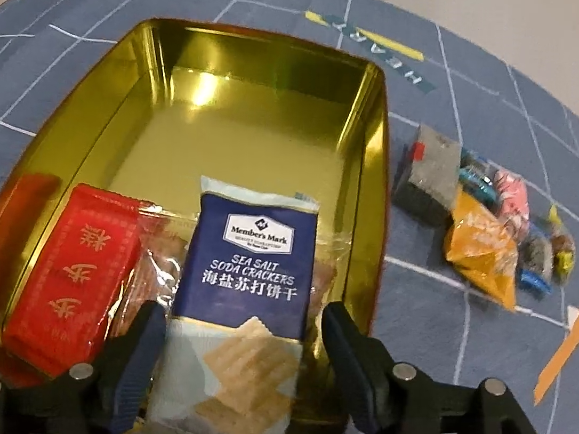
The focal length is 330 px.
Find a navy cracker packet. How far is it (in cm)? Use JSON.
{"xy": [249, 260], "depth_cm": 13.4}
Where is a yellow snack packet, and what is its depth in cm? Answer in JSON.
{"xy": [480, 249], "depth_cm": 15.6}
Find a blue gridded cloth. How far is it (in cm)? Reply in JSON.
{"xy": [35, 46], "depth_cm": 25.0}
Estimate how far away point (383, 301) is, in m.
0.164
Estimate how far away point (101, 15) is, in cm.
29.0
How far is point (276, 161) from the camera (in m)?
0.202
